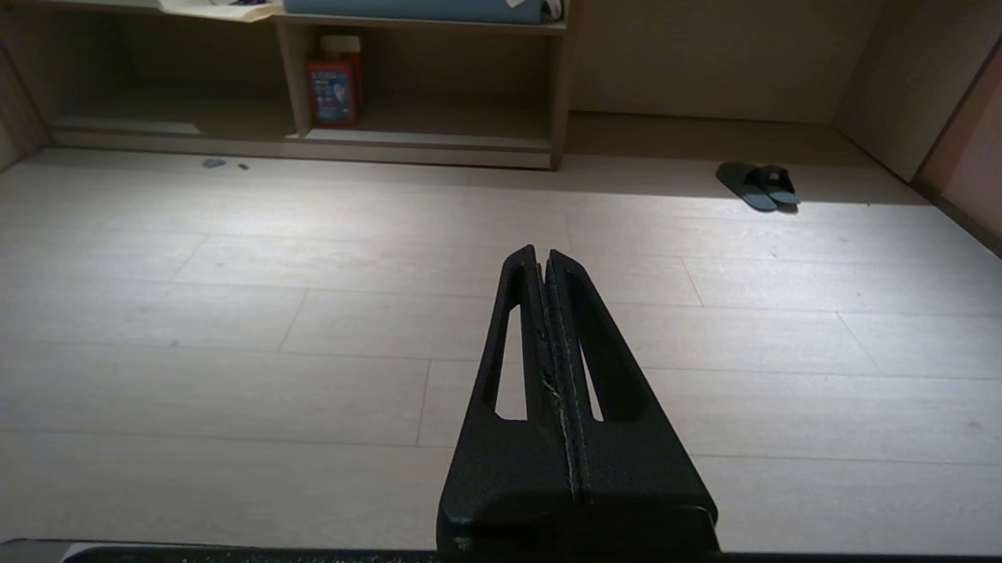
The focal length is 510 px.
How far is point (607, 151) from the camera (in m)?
1.760
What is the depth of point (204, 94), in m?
1.793
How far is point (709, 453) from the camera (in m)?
0.851
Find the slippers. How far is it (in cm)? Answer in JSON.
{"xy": [758, 186], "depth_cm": 158.0}
